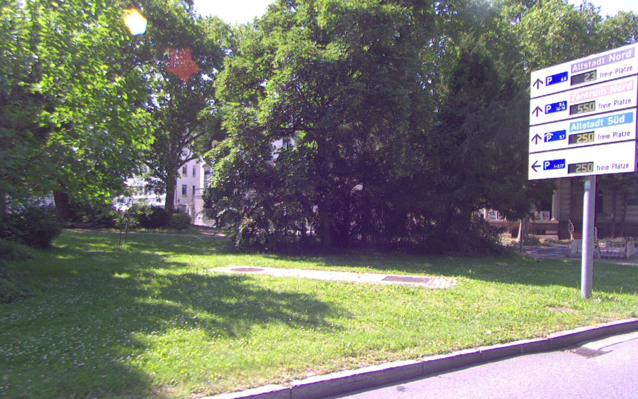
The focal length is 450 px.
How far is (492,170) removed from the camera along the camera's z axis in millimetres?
18569

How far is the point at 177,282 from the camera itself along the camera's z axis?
8.31 m

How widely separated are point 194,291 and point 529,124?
27.0 ft

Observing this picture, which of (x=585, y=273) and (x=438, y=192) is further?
(x=438, y=192)

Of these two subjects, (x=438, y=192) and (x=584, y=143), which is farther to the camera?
(x=438, y=192)

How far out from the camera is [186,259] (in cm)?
1259

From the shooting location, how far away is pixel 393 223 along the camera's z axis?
876 inches

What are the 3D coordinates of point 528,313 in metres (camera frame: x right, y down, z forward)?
(3.32, 1.75, 7.14)

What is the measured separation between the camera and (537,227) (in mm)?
45412

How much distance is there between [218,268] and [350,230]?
481 inches

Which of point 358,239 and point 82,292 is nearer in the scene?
point 82,292

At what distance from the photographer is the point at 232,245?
687 inches

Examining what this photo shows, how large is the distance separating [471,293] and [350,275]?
2827 mm

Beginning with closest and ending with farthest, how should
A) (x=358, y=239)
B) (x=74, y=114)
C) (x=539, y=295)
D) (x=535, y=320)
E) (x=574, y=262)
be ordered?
(x=535, y=320) → (x=539, y=295) → (x=74, y=114) → (x=574, y=262) → (x=358, y=239)

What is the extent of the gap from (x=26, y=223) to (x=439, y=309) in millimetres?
13977

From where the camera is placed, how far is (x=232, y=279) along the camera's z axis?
29.2 ft

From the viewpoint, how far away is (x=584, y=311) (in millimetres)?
7597

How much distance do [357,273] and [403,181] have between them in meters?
10.1

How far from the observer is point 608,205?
42.9 m

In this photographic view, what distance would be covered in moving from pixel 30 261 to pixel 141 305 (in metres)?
6.55

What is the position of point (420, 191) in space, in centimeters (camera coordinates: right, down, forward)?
(389, -29, 1739)

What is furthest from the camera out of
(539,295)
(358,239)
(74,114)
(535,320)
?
(358,239)

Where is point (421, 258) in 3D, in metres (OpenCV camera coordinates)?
(3.44, 1.93, 15.16)
